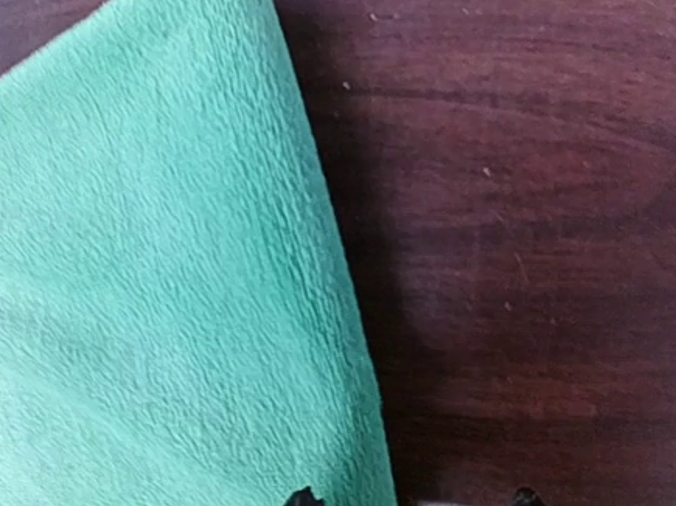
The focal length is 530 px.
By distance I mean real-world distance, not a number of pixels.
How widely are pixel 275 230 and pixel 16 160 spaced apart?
9.2 cm

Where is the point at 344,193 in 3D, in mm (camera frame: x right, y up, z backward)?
(1, 13, -115)

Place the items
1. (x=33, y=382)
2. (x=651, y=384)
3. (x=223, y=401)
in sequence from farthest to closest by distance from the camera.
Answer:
(x=33, y=382), (x=223, y=401), (x=651, y=384)

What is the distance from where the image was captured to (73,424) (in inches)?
5.43

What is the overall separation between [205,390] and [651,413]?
100 millimetres

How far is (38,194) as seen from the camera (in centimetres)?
13.3

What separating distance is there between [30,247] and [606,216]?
149mm

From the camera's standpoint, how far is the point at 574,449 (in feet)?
0.34

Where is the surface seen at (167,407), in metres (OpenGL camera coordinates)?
(-0.043, -0.038, -0.123)

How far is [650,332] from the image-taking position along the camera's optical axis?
0.312 ft

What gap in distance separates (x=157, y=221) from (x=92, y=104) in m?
0.04

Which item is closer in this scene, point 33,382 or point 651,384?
point 651,384

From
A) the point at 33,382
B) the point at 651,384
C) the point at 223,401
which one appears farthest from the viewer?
the point at 33,382

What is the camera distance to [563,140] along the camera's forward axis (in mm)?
98

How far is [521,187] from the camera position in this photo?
0.334ft

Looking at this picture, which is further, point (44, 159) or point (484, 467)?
point (44, 159)

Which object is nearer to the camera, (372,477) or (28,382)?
(372,477)

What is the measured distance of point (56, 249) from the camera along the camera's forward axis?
0.432 ft

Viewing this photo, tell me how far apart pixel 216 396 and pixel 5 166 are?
95 millimetres

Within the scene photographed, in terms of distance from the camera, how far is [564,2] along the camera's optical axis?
9.5 centimetres

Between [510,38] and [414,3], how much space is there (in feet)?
0.07

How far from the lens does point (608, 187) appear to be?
96 millimetres

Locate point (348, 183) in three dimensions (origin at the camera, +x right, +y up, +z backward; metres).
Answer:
(0.002, 0.015, -0.114)
